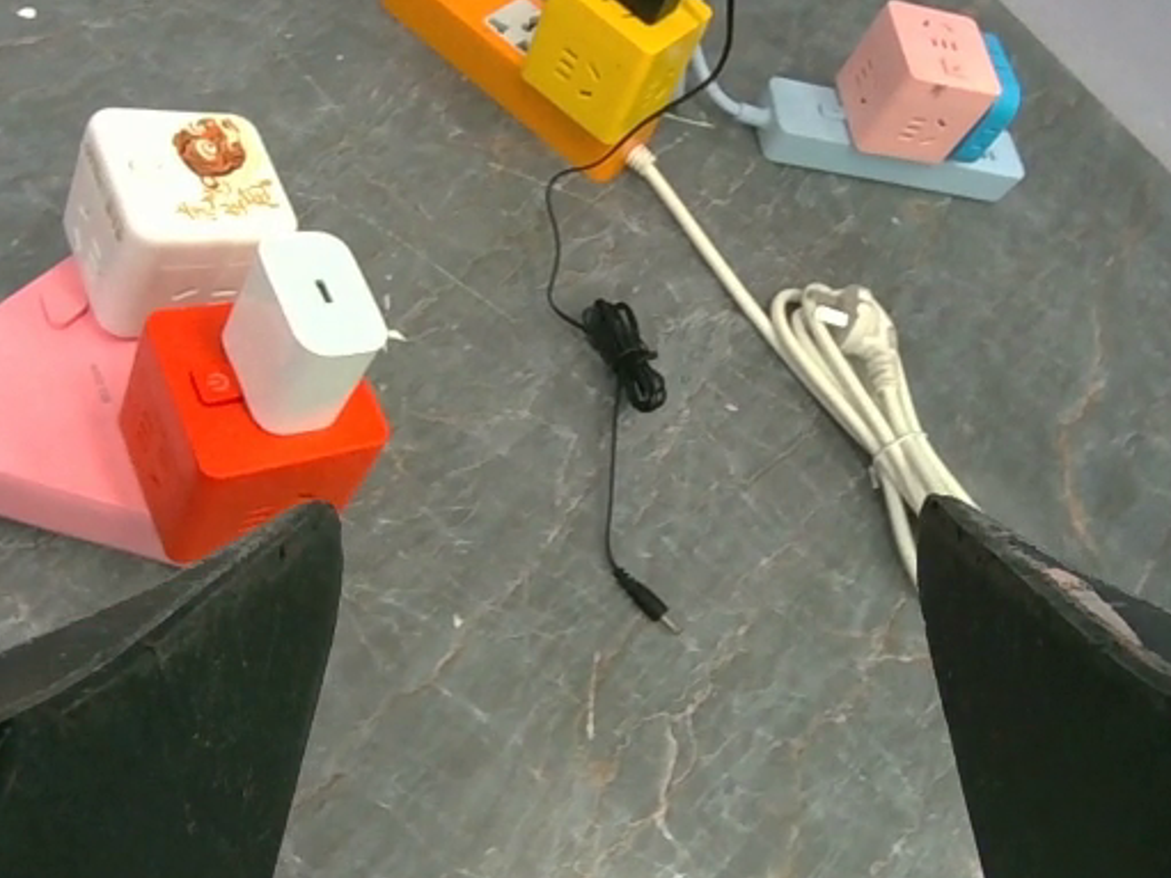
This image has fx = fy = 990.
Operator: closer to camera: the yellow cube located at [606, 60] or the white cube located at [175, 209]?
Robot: white cube
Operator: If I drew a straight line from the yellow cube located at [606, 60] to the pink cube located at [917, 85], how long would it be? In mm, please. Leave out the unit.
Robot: 174
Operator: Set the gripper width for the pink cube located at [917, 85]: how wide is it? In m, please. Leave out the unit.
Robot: 0.077
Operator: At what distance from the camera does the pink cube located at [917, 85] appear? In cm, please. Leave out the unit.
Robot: 51.6
